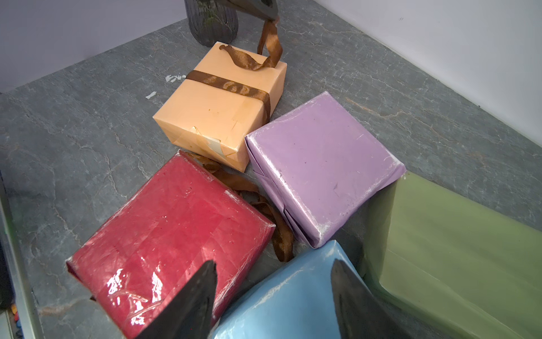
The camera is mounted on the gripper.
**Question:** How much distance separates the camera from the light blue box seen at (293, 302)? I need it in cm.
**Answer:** 16.0 cm.

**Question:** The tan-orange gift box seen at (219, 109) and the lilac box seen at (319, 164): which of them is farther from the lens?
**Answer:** The tan-orange gift box.

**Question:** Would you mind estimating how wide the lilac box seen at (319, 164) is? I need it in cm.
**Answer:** 14.2 cm.

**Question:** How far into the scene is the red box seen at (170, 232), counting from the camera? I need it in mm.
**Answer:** 181 mm.

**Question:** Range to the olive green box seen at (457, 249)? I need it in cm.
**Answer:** 19.7 cm.

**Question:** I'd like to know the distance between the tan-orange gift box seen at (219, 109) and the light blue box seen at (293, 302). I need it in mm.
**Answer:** 225 mm.

